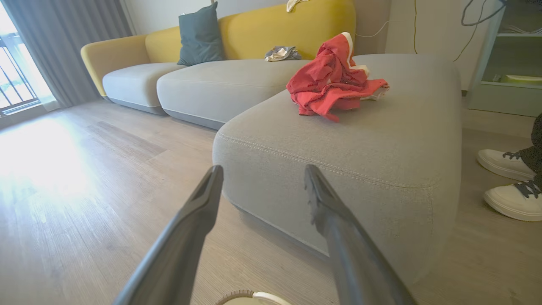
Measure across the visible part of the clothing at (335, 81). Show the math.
True span ≈ 16.6 cm
Edges: (298, 110), (356, 66)
Span in the image = √((356 − 298)² + (110 − 66)²) = 73 px
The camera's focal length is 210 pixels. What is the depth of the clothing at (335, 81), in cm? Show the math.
Depth = focal length × true span ÷ span in the image = 210 × 16.6 ÷ 73 = 47.8 cm
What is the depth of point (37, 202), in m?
0.925
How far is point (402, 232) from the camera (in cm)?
32.7
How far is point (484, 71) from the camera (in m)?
1.216
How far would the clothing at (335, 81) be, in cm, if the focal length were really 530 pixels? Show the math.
Depth = focal length × true span ÷ span in the image = 530 × 16.6 ÷ 73 = 120.5 cm
